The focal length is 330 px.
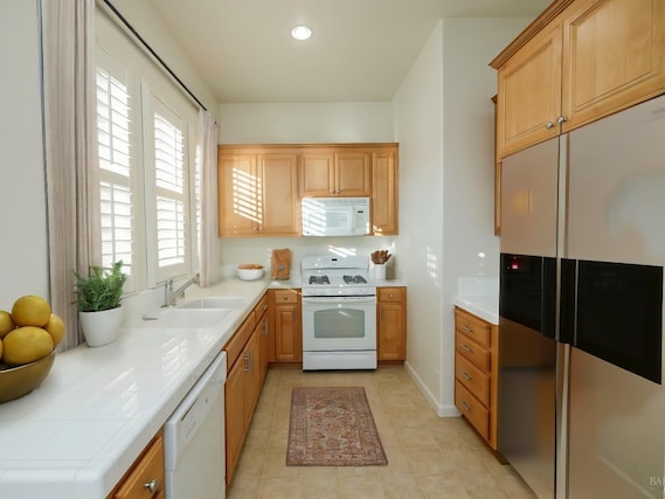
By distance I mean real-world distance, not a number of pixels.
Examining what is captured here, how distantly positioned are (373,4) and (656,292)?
2.20 m

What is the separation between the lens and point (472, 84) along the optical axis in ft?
7.98

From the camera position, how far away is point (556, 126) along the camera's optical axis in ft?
4.80

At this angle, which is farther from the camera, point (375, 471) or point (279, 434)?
point (279, 434)

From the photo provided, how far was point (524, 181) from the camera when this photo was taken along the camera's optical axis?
1.67 meters

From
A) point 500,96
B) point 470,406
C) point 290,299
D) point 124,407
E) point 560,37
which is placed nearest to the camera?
point 124,407

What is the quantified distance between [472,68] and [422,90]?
0.47 metres

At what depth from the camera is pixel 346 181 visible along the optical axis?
3.59 metres

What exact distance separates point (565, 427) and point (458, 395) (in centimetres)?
104

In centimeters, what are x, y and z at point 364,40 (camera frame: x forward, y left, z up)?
(261, -24, 163)

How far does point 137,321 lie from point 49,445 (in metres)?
1.28

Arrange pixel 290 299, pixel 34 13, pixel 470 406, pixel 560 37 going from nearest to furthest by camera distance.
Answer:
pixel 34 13, pixel 560 37, pixel 470 406, pixel 290 299

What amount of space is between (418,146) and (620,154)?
1878mm

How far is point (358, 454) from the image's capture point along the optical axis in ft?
6.85

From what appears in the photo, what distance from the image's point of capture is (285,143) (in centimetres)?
373

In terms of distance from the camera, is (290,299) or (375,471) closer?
(375,471)

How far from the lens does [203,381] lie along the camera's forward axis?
1.24m

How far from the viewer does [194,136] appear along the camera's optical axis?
2.95 meters

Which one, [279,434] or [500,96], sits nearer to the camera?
[500,96]

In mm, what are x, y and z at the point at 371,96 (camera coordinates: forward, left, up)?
(3693, -413, 1681)

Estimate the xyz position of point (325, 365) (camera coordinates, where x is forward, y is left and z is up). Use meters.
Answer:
(3.30, 0.08, -1.14)

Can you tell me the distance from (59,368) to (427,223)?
8.04ft

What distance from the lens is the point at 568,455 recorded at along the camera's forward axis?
56.3 inches
